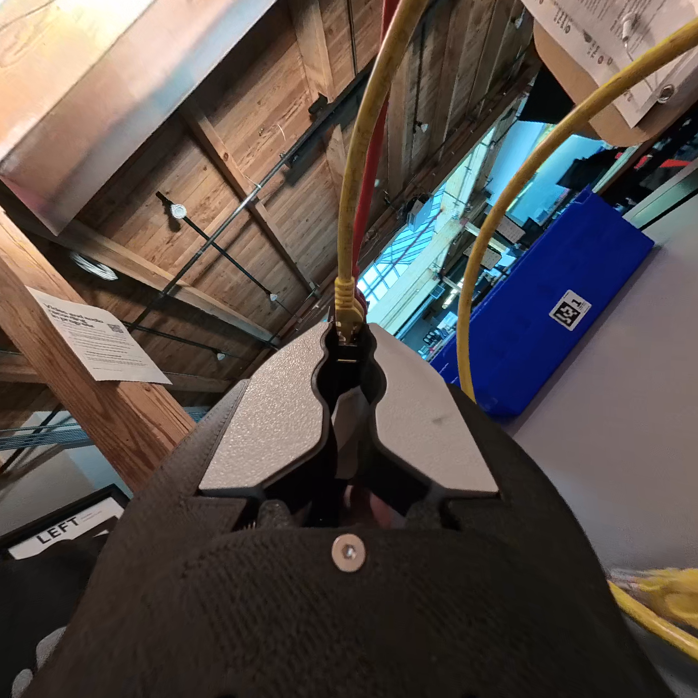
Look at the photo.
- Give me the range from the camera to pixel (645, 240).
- The camera is 13.4 in from pixel (645, 240).
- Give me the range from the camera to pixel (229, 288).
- The camera is 158.8 in from pixel (229, 288).
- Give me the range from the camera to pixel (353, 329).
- The camera is 5.0 in from pixel (353, 329).
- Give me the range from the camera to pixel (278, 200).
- The camera is 143.7 in from pixel (278, 200).
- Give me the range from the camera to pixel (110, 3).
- The camera is 51.2 in from pixel (110, 3).
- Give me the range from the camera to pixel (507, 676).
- The camera is 1.5 in from pixel (507, 676).
